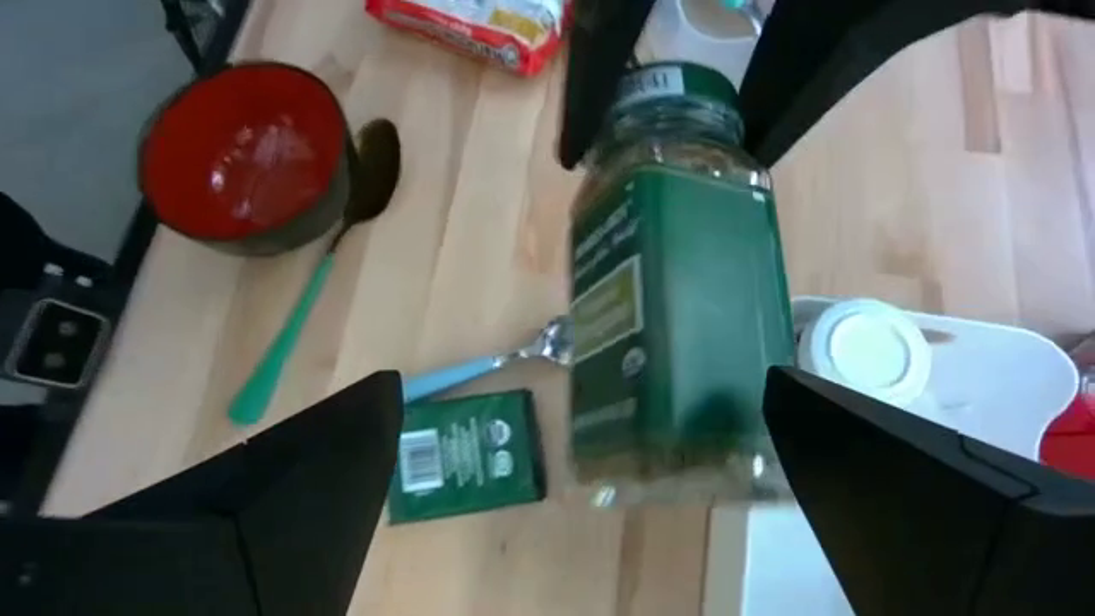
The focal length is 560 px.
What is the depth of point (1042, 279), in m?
0.334
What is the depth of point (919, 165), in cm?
36.0
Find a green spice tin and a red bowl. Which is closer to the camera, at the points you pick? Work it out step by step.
Green spice tin: pixel (462, 454), depth ≈ 28.2 cm
Red bowl: pixel (240, 154), depth ≈ 33.0 cm
Comparison: 28.2 < 33.0
Closer: green spice tin
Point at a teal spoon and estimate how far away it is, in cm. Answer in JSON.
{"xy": [281, 349], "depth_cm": 33.0}
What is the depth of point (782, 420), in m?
0.109
